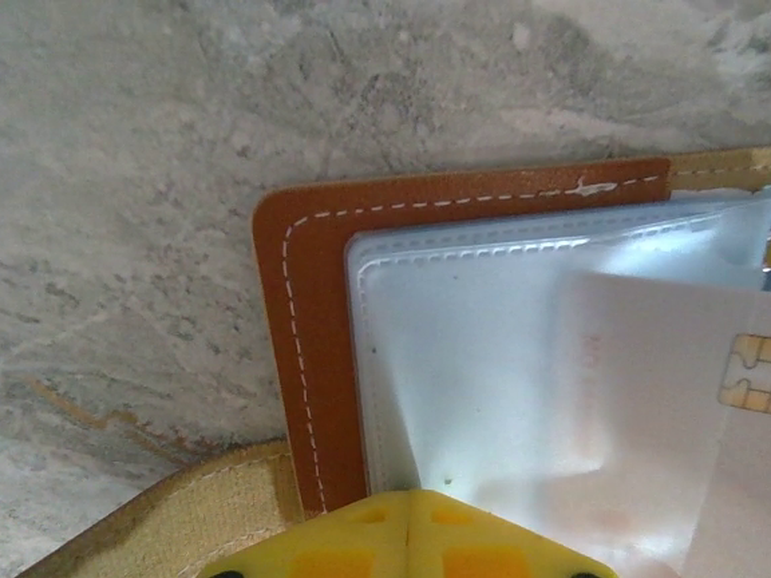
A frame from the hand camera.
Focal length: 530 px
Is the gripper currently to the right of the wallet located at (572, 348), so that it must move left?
no
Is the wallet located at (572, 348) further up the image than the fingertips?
yes
